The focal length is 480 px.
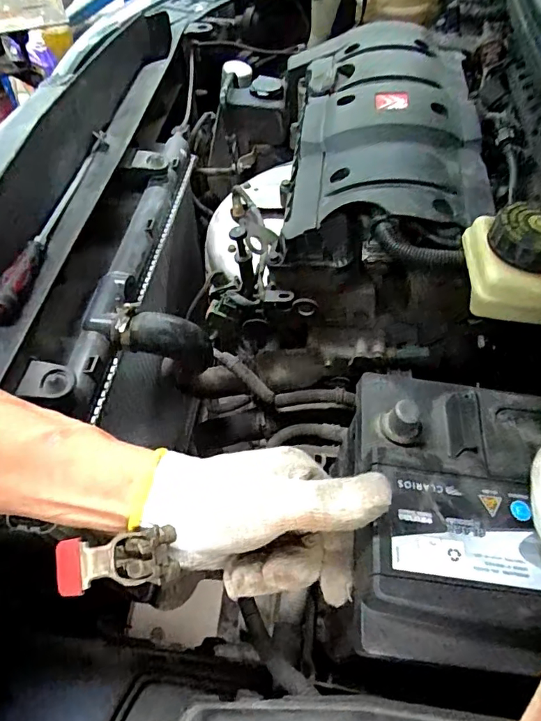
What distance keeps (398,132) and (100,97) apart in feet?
1.24

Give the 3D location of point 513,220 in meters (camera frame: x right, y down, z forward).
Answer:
(0.147, -0.084, 0.293)

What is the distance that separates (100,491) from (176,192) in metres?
0.49

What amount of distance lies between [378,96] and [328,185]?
5.44 inches

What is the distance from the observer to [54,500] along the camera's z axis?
28.7 centimetres

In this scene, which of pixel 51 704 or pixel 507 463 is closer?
pixel 507 463

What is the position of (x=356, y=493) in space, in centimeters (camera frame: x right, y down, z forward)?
(4.5, 6.9, 25.2)

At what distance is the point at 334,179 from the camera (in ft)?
1.67

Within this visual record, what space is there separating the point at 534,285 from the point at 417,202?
191 millimetres

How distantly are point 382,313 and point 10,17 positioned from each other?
1.21m

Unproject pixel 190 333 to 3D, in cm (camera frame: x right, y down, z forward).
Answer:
(-8.4, -2.8, 51.1)

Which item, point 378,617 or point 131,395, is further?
point 131,395

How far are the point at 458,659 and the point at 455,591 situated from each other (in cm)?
3.4

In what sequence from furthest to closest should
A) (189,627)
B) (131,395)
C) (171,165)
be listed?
(171,165)
(131,395)
(189,627)

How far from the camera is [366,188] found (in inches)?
18.67

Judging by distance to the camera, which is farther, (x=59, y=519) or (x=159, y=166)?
(x=159, y=166)

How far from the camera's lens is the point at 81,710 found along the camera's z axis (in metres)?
0.45

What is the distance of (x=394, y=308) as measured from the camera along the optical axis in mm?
531

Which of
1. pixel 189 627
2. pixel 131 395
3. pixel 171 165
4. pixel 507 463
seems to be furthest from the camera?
pixel 171 165

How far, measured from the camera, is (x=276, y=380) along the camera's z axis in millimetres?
598

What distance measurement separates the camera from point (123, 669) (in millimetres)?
467

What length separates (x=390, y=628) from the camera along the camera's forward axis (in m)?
0.25

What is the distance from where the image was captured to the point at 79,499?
288mm
